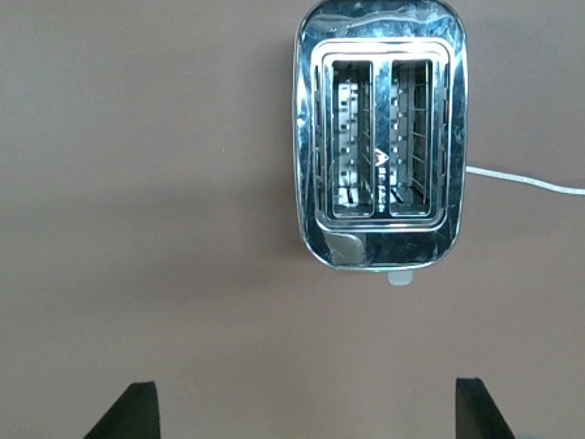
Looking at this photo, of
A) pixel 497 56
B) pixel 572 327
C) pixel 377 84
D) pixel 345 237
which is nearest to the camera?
pixel 377 84

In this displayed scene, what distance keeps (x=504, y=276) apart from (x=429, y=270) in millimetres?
101

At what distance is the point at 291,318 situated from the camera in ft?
2.233

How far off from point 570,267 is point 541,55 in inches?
10.90

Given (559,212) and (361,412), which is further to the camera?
(361,412)

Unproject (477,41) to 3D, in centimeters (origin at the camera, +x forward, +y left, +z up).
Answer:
(58.1, -22.2, 21.5)

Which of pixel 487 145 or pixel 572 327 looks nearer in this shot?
pixel 487 145

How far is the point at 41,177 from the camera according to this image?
0.661 m

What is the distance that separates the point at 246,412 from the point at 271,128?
394 mm

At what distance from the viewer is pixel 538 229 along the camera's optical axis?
0.626 m

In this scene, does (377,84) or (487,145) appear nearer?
(377,84)

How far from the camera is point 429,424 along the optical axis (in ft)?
2.300

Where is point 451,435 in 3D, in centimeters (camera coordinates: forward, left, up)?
(70.3, -22.6, -30.7)

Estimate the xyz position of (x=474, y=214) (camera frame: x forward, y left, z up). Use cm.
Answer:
(62.8, -23.4, 0.7)

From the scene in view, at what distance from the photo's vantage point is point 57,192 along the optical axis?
26.16 inches

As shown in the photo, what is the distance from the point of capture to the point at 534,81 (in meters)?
0.585

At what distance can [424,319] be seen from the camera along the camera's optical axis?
0.666 metres

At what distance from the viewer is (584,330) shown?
652 mm

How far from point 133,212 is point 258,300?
0.643ft

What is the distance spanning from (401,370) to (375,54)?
44.3 centimetres

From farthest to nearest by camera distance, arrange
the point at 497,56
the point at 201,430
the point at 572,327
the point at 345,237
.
the point at 201,430
the point at 572,327
the point at 497,56
the point at 345,237

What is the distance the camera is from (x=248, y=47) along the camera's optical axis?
606mm

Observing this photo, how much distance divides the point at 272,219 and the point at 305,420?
291mm
